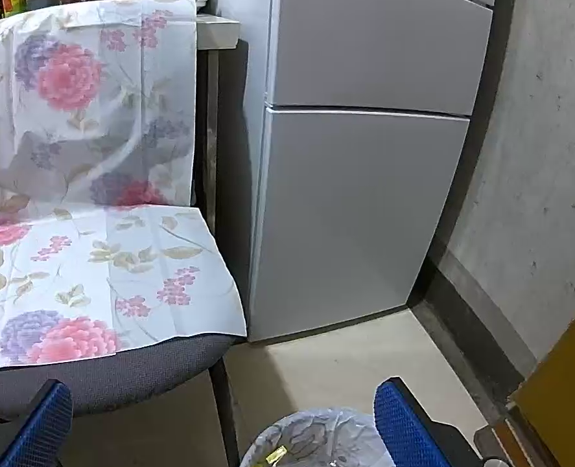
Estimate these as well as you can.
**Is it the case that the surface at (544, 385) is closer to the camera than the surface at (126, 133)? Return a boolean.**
False

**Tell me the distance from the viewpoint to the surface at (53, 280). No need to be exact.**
From where the picture was taken, the surface at (53, 280) is about 46 cm away.

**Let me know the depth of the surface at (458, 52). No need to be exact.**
In this image, the depth of the surface at (458, 52) is roughly 71 cm.

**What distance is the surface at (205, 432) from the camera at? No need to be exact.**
Seen from the camera, the surface at (205, 432) lies at a depth of 78 cm.

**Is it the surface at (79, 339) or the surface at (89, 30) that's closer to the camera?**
Of the two, the surface at (79, 339) and the surface at (89, 30), the one nearest the camera is the surface at (79, 339).

